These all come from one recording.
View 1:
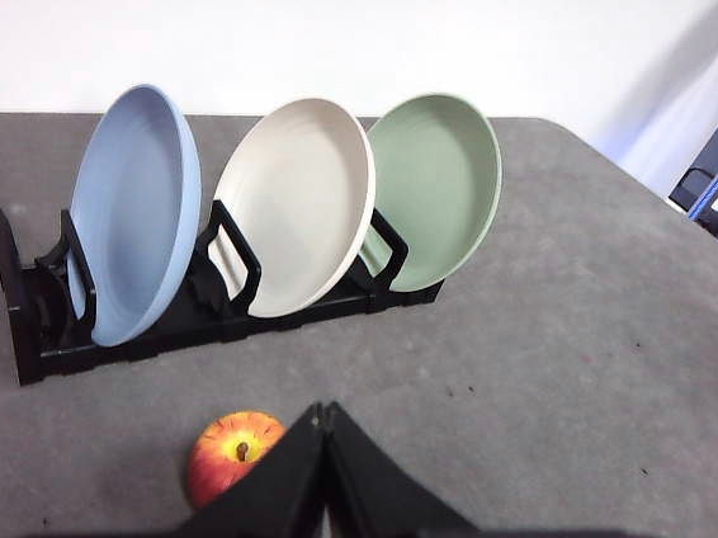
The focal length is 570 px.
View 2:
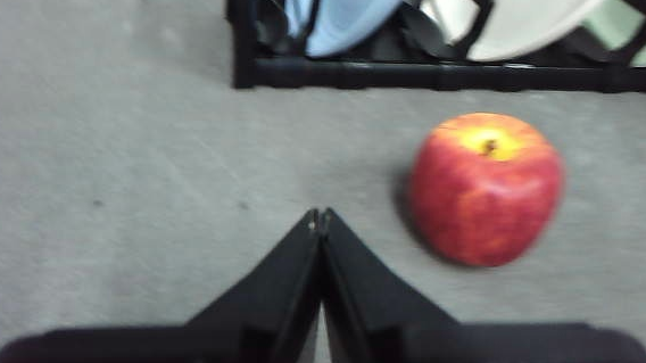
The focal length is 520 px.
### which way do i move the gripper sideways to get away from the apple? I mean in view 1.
Right.

